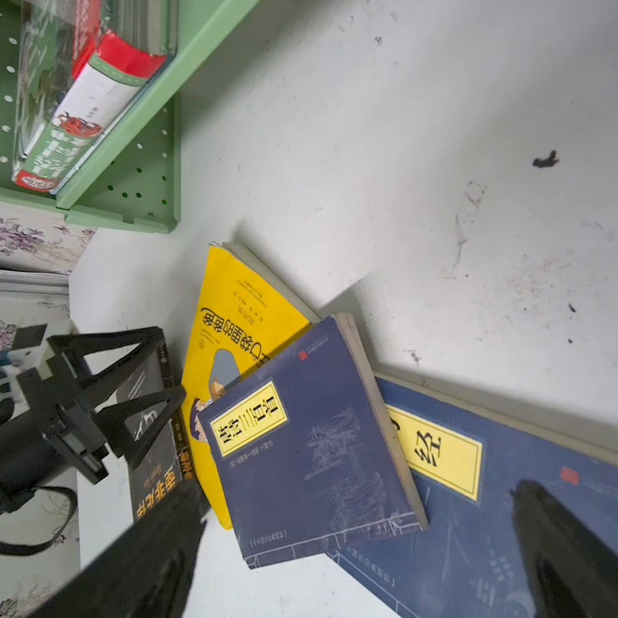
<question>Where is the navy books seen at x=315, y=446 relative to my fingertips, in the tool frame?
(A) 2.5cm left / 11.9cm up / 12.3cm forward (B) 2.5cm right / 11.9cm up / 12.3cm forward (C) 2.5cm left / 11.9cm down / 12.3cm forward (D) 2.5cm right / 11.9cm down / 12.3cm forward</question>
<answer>(C) 2.5cm left / 11.9cm down / 12.3cm forward</answer>
